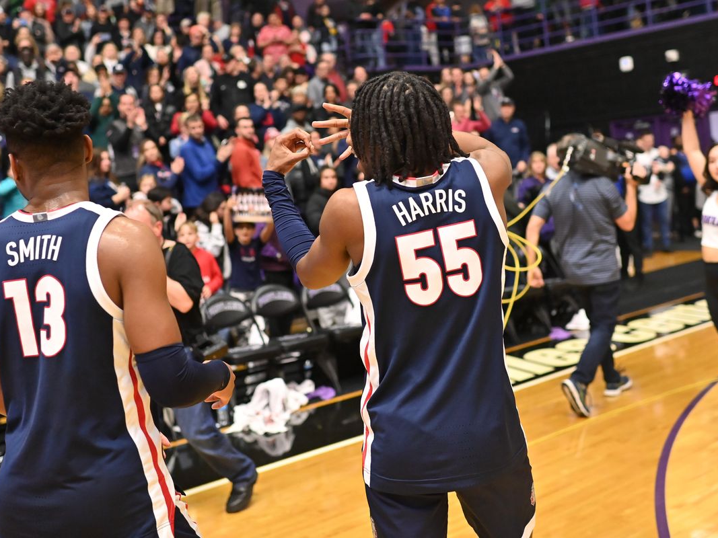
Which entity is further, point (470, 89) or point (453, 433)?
point (470, 89)

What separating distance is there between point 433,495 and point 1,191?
22.6 feet

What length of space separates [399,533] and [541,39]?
17575mm

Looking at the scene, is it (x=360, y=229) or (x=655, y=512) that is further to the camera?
(x=655, y=512)

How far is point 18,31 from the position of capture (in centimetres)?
1052

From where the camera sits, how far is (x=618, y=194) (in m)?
6.18

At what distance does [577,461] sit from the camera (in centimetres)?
519

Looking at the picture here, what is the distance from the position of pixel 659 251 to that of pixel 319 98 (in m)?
5.95

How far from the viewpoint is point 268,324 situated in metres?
7.71

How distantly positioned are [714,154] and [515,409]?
10.8 feet

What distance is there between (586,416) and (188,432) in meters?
2.91

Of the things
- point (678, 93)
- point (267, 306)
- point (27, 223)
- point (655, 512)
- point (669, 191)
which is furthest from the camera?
point (669, 191)

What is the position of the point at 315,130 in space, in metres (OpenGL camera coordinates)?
(-0.51, 1.61, -9.74)

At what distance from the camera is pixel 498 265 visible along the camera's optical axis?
94.1 inches

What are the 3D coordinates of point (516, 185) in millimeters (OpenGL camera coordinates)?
(2083, 1099, -11078)

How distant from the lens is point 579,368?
5998 mm

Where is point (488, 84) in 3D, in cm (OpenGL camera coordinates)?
(200, 285, -1291)

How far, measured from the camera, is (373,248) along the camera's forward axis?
228 centimetres

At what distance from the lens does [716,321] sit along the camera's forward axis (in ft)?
17.2

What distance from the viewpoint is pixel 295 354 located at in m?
7.38

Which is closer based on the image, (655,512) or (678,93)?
(655,512)

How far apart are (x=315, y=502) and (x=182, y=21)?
9.56 metres

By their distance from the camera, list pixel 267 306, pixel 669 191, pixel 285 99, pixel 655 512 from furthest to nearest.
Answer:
pixel 669 191 > pixel 285 99 > pixel 267 306 > pixel 655 512
